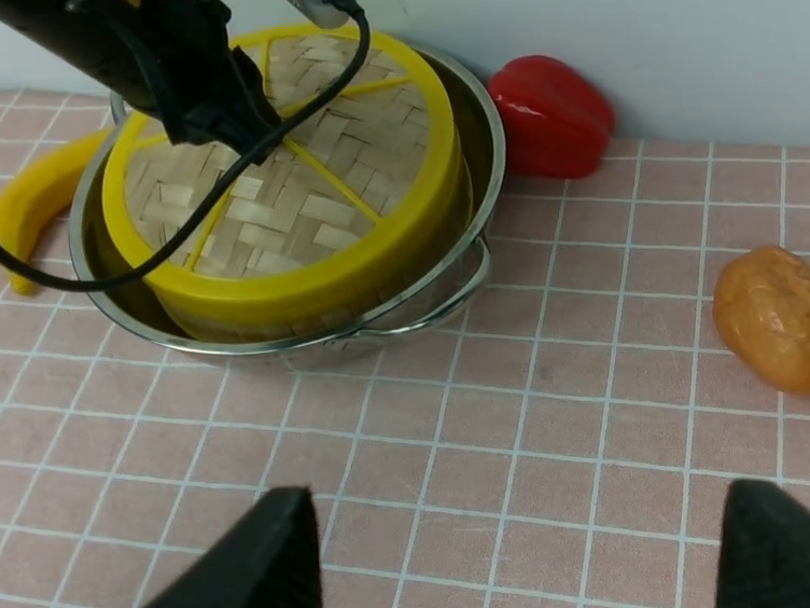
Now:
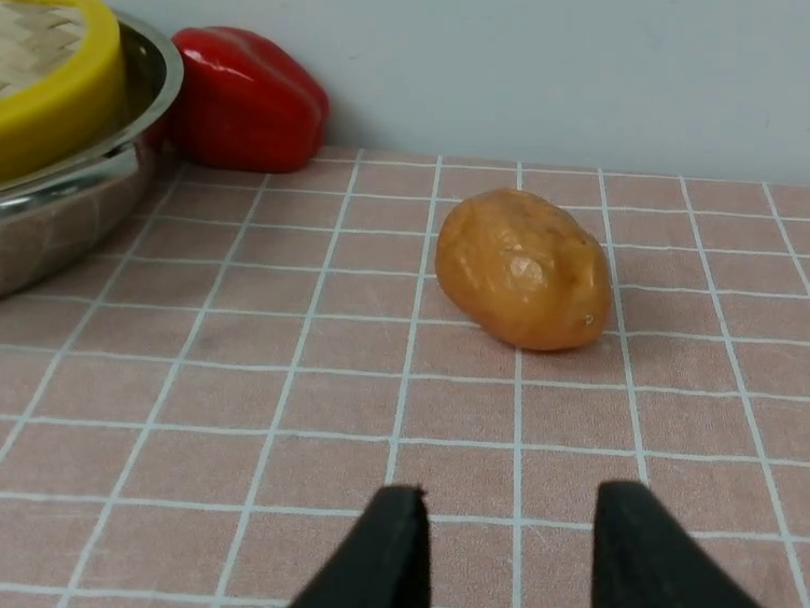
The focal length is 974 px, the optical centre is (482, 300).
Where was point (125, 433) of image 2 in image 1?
[502, 459]
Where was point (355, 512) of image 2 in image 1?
[664, 535]
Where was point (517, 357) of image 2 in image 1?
[780, 392]
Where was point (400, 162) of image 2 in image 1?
[675, 157]
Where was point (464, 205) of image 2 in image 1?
[736, 266]
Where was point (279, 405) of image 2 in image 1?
[601, 436]
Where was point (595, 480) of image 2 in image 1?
out of view
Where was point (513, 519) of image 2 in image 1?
hidden
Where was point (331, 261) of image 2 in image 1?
[626, 283]
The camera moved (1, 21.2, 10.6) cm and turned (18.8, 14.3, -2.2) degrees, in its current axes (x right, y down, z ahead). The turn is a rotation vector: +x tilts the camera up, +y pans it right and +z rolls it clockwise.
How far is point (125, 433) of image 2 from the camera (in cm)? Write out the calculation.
In image 1: (502, 459)
Lens distortion: small
Without the rotation = (502, 459) rotated by (-18.8, -14.3, 2.2) degrees = (226, 827)
Disparity in y = 827 - 433 = 394 px
Pixels from centre = 827 - 300 = 527 px
Depth = (focal length * move down - pixels from centre * move ahead) / disparity = (974 * 21.2 - 527 * 10.6) / 394 = (20648.8 - 5586.2) / 394 = 15062.6 / 394 = 38.2 cm
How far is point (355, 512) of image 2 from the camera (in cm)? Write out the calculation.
In image 1: (664, 535)
Lens distortion: small
Without the rotation = (664, 535) rotated by (-18.8, -14.3, 2.2) degrees = (408, 915)
Disparity in y = 915 - 512 = 403 px
Pixels from centre = 915 - 300 = 615 px
Depth = (focal length * move down - pixels from centre * move ahead) / disparity = (974 * 21.2 - 615 * 10.6) / 403 = (20648.8 - 6519) / 403 = 14129.8 / 403 = 35.1 cm
